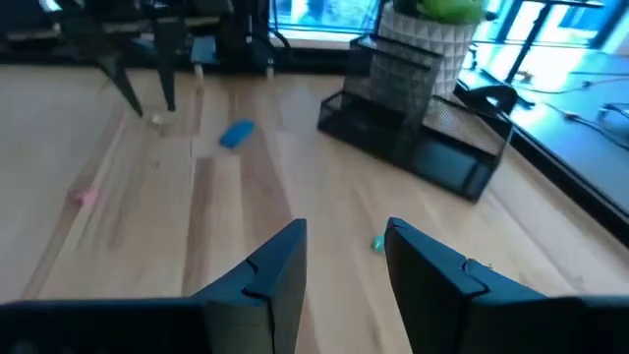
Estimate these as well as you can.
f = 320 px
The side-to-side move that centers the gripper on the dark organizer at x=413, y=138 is 4.0 inches to the right.
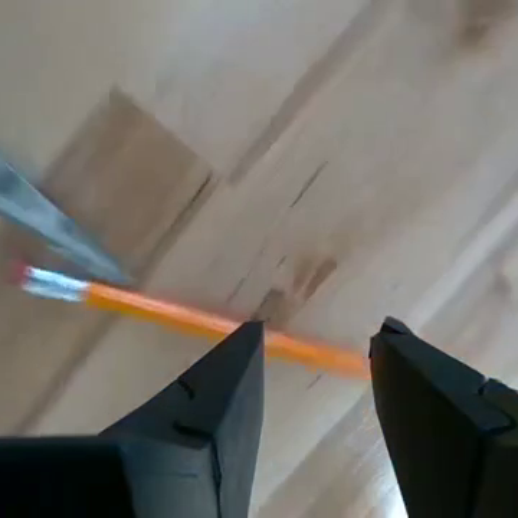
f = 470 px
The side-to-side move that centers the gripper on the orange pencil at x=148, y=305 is 2.0 inches to the left.
